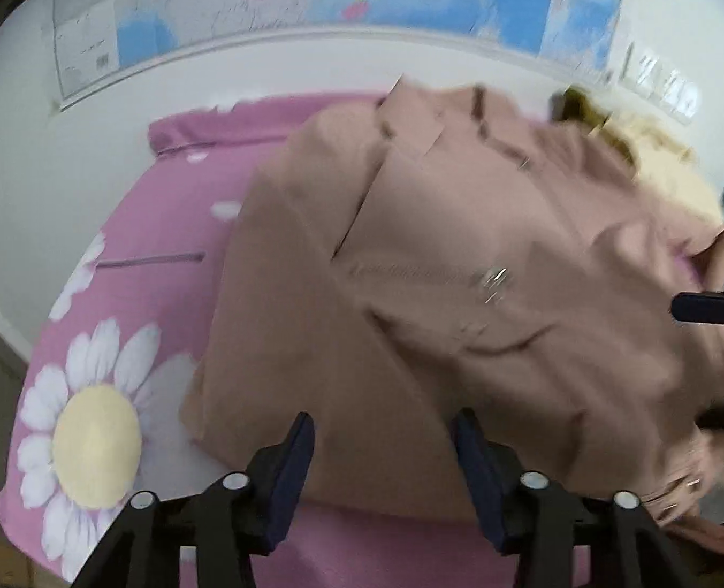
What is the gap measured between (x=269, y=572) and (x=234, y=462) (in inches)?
2.11

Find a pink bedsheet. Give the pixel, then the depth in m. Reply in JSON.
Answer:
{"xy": [177, 224], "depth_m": 0.282}

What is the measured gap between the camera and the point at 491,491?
6.7 cm

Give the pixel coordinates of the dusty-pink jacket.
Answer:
(462, 299)

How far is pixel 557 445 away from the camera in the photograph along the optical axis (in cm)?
10.3

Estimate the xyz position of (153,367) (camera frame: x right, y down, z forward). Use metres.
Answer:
(-0.129, 0.041, 0.172)

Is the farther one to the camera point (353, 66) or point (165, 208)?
point (353, 66)

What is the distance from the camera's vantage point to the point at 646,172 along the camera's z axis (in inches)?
12.00

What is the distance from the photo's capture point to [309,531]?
11.7cm

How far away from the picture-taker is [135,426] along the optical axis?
144mm

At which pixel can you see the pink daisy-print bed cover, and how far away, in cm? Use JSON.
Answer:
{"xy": [113, 299], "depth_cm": 21.1}

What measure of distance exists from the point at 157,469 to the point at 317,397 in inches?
4.08

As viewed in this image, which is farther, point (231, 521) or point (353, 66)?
point (353, 66)

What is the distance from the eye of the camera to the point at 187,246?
0.842 feet

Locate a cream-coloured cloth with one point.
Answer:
(670, 165)

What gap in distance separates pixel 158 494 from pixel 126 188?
1.950ft

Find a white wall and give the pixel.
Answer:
(17, 181)

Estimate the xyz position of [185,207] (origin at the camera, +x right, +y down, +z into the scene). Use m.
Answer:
(-0.182, -0.094, 0.303)

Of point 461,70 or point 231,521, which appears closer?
point 231,521

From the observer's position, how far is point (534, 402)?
10.7 centimetres

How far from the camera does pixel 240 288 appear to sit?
6.06 inches

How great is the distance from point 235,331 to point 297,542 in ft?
0.33
